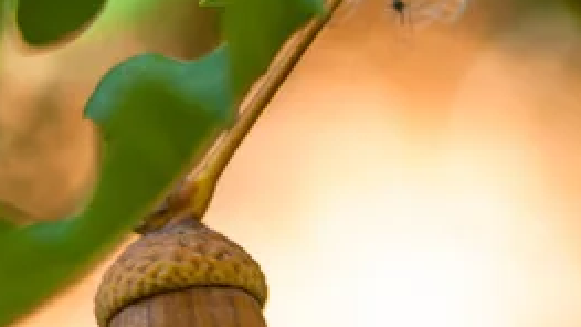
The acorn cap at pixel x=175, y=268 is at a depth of 0.23 meters.
